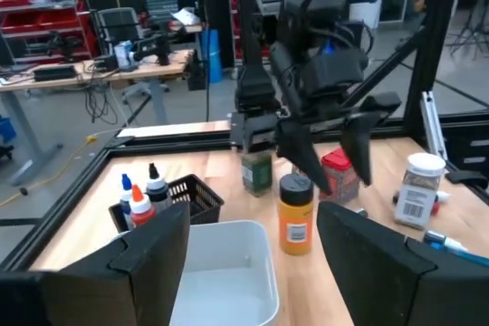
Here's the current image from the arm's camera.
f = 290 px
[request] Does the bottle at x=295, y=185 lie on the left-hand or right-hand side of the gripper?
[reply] Right, that's it.
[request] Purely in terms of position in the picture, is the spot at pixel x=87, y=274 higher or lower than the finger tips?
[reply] In the picture, the spot at pixel x=87, y=274 appears lower than the finger tips.
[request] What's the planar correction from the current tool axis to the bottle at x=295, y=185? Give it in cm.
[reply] In the end effector's frame, pointing the fingers straight at the bottle at x=295, y=185 calls for a shift of 7.3 centimetres right and 9.4 centimetres down.
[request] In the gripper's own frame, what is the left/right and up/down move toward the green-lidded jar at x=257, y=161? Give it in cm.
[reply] The gripper should go 3.8 centimetres right and 11.1 centimetres down.
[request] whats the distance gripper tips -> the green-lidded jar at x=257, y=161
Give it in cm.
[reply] I'd put it at 39.8 centimetres.
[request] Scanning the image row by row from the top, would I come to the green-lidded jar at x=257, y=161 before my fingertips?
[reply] Yes.
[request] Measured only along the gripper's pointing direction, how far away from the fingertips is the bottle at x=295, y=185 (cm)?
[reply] 24.3 centimetres in the pointing direction.
